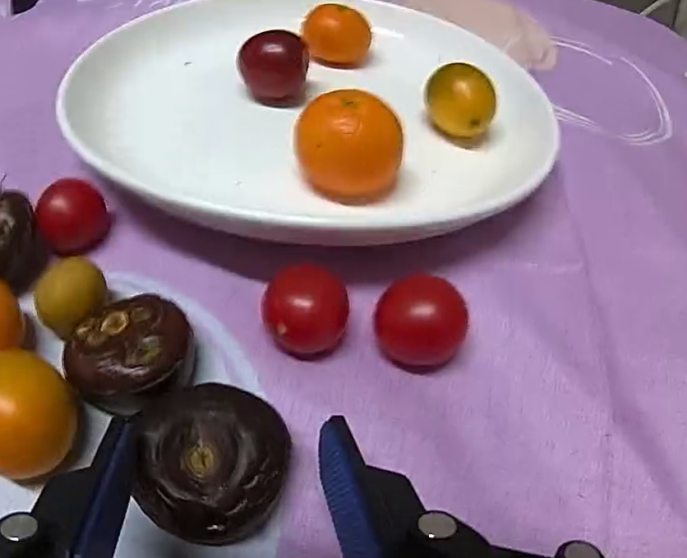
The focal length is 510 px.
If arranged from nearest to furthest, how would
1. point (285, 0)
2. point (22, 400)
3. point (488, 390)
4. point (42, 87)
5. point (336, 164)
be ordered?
point (22, 400), point (488, 390), point (336, 164), point (42, 87), point (285, 0)

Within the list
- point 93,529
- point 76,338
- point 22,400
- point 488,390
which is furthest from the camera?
point 488,390

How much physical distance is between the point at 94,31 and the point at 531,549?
1.417 ft

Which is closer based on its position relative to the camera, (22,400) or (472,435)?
(22,400)

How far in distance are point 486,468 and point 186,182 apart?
16.4 centimetres

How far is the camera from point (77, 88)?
220 millimetres

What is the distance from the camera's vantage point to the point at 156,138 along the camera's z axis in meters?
0.23

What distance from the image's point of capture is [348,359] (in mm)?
168

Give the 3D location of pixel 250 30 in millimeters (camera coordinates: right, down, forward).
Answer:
(-56, -171, 314)

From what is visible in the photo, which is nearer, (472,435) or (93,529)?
(93,529)

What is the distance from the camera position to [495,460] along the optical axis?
14.6 cm

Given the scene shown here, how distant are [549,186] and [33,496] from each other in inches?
10.16

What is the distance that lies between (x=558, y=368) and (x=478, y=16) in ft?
1.08

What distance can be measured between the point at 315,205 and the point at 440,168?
0.229ft

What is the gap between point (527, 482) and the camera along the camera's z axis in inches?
5.57

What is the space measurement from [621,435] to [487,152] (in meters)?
0.15

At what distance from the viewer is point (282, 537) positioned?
12.6cm

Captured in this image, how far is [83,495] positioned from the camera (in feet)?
0.26

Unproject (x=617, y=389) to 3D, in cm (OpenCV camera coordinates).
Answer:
(10.4, 3.8, 16.5)

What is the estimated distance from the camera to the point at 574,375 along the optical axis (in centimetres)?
16.8

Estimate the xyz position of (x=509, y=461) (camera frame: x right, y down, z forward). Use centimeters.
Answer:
(5.5, 5.5, 14.6)

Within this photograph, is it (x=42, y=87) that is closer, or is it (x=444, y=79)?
(x=444, y=79)

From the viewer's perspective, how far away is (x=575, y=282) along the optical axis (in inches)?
7.83
